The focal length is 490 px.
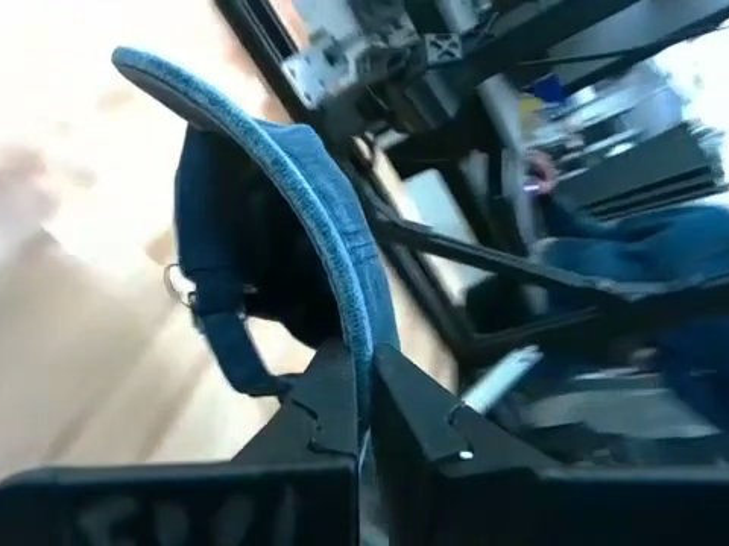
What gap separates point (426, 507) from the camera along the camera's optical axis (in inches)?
2.49

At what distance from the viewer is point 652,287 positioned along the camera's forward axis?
1.885 feet

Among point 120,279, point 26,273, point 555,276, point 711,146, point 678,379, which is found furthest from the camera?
point 711,146

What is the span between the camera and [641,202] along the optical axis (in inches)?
148.66

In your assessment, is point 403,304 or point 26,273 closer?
point 26,273

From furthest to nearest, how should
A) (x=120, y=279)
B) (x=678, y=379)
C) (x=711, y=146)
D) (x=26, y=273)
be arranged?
1. (x=711, y=146)
2. (x=678, y=379)
3. (x=120, y=279)
4. (x=26, y=273)

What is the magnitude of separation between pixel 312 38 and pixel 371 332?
63.0 centimetres

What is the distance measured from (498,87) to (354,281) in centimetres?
89.7

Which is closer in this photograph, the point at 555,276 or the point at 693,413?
the point at 555,276

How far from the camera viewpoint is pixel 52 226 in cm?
26.2

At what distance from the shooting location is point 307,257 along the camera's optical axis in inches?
5.29

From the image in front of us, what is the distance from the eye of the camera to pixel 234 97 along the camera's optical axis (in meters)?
0.46

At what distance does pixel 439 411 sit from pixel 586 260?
1257mm

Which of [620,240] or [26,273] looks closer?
[26,273]

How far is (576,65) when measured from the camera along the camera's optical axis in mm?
751

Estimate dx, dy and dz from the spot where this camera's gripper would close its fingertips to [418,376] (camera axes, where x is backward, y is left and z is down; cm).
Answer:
(2.3, -0.9, -0.2)

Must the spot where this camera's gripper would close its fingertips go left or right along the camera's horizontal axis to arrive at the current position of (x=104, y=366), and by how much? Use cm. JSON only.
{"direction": "left", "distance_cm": 14.5}

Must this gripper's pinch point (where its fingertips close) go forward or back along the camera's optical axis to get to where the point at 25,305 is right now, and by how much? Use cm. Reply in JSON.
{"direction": "forward", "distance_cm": 12.5}

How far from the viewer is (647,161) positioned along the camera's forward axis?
3.82 meters

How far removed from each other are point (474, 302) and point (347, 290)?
70.0cm

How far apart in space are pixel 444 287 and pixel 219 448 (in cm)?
44.8

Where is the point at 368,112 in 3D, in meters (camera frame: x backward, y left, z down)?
(-0.523, -0.003, -0.169)

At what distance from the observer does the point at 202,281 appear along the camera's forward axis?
139 millimetres

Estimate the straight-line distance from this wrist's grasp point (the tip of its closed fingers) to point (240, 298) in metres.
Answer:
0.05

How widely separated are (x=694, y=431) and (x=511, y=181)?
2.467ft

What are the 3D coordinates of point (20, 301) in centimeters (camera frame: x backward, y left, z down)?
(-23.4, 17.5, 1.4)

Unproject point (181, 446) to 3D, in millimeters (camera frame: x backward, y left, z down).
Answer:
(-286, 110, 105)
